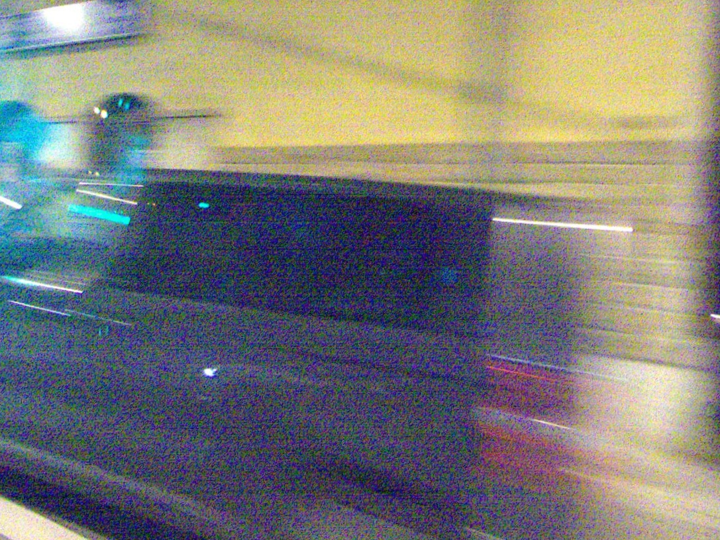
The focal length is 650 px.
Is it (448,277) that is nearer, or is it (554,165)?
(448,277)

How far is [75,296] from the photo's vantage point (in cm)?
325

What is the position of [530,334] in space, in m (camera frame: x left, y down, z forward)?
(-0.62, 0.23, 2.39)

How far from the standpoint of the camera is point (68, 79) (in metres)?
9.11

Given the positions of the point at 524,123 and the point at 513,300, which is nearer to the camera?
the point at 513,300

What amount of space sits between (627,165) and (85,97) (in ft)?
23.3

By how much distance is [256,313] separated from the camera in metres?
2.80

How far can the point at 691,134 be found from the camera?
18.0 feet

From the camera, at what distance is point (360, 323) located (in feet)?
8.34

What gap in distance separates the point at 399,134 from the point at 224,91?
2.45 m

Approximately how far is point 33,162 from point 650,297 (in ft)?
28.9

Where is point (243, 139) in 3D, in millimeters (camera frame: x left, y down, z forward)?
(1380, -1483, 7662)

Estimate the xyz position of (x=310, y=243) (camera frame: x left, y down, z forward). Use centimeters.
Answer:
(22, -11, 283)

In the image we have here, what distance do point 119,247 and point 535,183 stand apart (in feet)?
13.1

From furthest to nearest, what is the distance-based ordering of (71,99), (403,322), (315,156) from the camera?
(71,99) → (315,156) → (403,322)

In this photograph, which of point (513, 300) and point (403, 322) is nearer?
point (513, 300)

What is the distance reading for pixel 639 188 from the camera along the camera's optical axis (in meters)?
5.59

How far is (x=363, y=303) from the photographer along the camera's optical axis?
2.71 m

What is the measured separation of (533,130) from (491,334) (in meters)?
4.12

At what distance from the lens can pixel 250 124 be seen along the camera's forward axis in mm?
7587

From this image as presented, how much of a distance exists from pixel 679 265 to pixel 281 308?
4.02m

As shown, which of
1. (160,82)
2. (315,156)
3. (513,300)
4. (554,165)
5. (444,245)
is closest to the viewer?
(513,300)

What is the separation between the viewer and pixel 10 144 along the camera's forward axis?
10.2 metres
